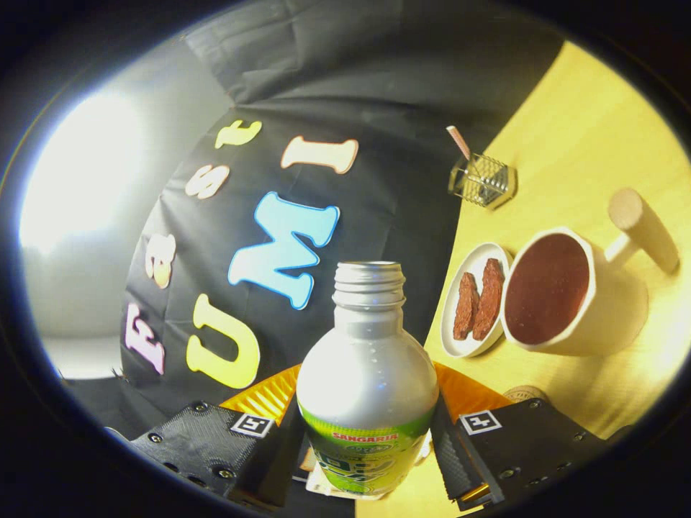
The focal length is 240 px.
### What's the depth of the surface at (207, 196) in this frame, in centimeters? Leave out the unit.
80.9

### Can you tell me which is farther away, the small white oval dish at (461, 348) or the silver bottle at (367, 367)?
small white oval dish

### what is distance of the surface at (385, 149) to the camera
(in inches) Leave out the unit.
29.4

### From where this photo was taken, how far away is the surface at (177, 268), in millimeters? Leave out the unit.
733

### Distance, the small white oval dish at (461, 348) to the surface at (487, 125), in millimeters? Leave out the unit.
816

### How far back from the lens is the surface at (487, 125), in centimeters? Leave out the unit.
58.2

